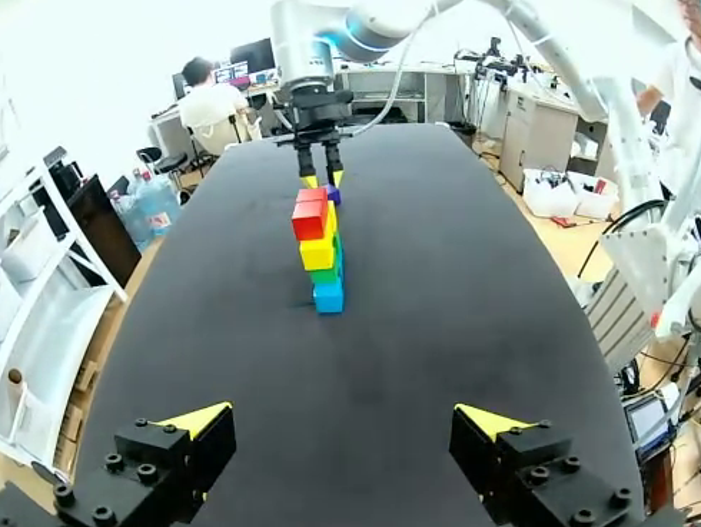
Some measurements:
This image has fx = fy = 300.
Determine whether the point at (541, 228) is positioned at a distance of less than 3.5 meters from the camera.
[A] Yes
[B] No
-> A
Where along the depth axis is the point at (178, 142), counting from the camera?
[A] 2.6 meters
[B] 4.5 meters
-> A
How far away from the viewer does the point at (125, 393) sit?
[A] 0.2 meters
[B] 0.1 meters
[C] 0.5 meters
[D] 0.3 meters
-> D
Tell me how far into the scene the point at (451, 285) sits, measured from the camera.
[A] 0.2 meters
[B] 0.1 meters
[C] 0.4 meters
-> C
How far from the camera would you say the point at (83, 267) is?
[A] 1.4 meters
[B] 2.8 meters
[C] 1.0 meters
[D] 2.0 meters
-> A
